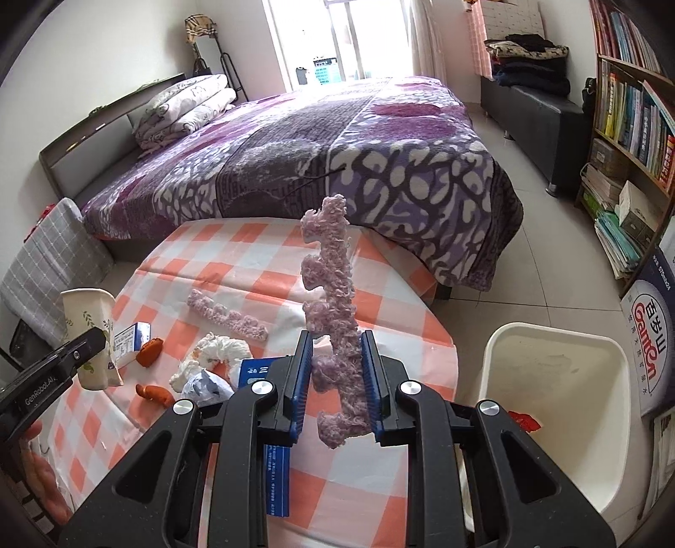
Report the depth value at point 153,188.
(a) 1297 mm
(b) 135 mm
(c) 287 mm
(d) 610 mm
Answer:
(d) 610 mm
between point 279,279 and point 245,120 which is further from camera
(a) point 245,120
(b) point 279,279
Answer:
(a) point 245,120
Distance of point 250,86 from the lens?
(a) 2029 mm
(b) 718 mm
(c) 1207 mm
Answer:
(a) 2029 mm
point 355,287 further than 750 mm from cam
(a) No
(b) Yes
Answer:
(a) No
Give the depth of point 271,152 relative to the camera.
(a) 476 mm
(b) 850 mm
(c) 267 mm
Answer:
(a) 476 mm
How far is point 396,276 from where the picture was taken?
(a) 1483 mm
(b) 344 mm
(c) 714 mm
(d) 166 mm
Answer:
(b) 344 mm
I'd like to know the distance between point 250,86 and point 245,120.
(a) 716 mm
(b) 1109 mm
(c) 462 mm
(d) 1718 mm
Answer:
(d) 1718 mm
